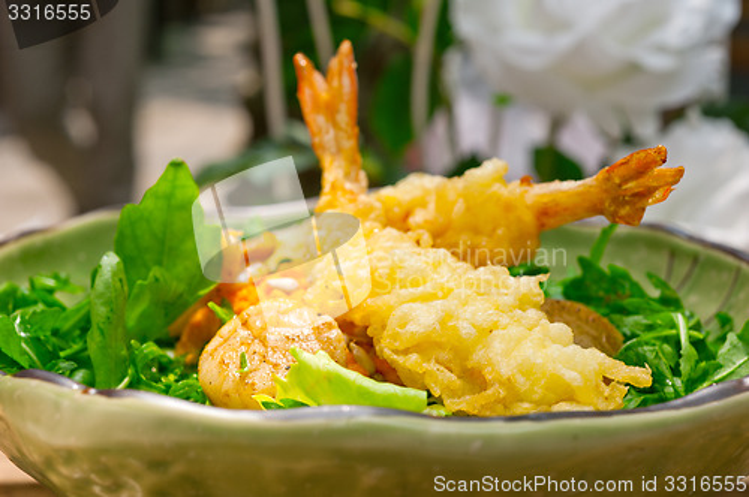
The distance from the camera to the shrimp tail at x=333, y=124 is 0.379m.
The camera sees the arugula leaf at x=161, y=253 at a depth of 0.349m.
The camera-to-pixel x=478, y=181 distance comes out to 0.354m.
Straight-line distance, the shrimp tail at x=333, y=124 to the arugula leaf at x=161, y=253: 0.068m.
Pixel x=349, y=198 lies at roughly 0.364m from the camera.
